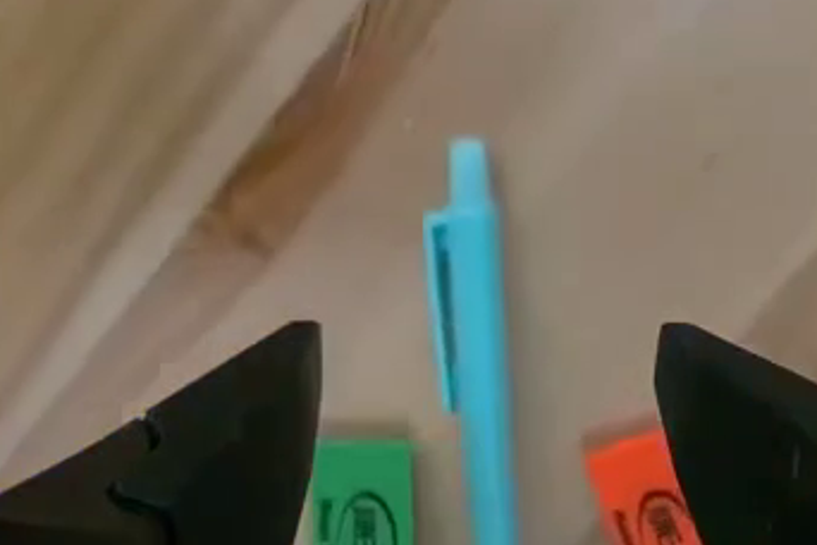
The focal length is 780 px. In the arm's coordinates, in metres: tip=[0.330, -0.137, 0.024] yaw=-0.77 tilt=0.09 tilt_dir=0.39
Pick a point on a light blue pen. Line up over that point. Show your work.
Light blue pen: pixel (462, 235)
Going straight down, the gripper lands at: (479, 274)
Offset right in the image ≈ -0.003 m
Offset up in the image ≈ 0.008 m
Image right, in the arm's axes = (cos(yaw), sin(yaw)) = (cos(-0.77), sin(-0.77)) = (0.718, -0.696)
Image up, in the arm's axes = (-sin(yaw), cos(yaw)) = (0.696, 0.718)
Move = offset right × image right + offset up × image up = -0.003 × (0.718, -0.696) + 0.008 × (0.696, 0.718) = (0.003, 0.008) m
New position = tip + move = (0.330, -0.137) + (0.003, 0.008) = (0.333, -0.129) m
Length of the move = √(0.003² + 0.008²) = 0.009 m
Lined up before the move (within 0.02 m)? 0.009 < 0.02, so yes
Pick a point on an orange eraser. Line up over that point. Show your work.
Orange eraser: pixel (648, 519)
Going straight down, the gripper lands at: (479, 274)
Offset right in the image ≈ 0.036 m
Offset up in the image ≈ -0.054 m
Image right, in the arm's axes = (cos(yaw), sin(yaw)) = (cos(-0.77), sin(-0.77)) = (0.718, -0.696)
Image up, in the arm's axes = (-sin(yaw), cos(yaw)) = (0.696, 0.718)
Move = offset right × image right + offset up × image up = 0.036 × (0.718, -0.696) + (-0.054) × (0.696, 0.718) = (-0.012, -0.064) m
New position = tip + move = (0.330, -0.137) + (-0.012, -0.064) = (0.318, -0.201) m
Length of the move = √((-0.012)² + (-0.064)²) = 0.065 m
Lined up before the move (within 0.02 m)? 0.065 ≥ 0.02, so no
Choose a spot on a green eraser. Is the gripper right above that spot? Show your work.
Green eraser: pixel (361, 481)
Going straight down, the gripper lands at: (479, 274)
Offset right in the image ≈ -0.023 m
Offset up in the image ≈ -0.045 m
Image right, in the arm's axes = (cos(yaw), sin(yaw)) = (cos(-0.77), sin(-0.77)) = (0.718, -0.696)
Image up, in the arm's axes = (-sin(yaw), cos(yaw)) = (0.696, 0.718)
Move = offset right × image right + offset up × image up = -0.023 × (0.718, -0.696) + (-0.045) × (0.696, 0.718) = (-0.048, -0.016) m
New position = tip + move = (0.330, -0.137) + (-0.048, -0.016) = (0.282, -0.153) m
Length of the move = √((-0.048)² + (-0.016)²) = 0.051 m
Lined up (within 0.02 m)? 0.051 ≥ 0.02, so no
